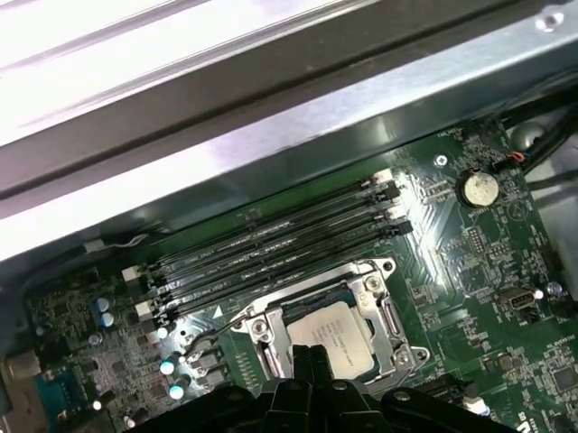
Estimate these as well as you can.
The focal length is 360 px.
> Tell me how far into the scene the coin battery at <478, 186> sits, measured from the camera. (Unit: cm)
Looks like 20.5 cm.
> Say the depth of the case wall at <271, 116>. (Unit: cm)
6.2 cm from the camera.
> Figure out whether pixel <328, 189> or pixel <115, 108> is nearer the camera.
Going with pixel <115, 108>.
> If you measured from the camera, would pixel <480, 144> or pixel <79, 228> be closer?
Pretty sure it's pixel <79, 228>.
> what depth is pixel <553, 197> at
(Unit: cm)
22.6 cm or so.
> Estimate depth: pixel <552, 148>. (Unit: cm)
The camera is 21.9 cm from pixel <552, 148>.
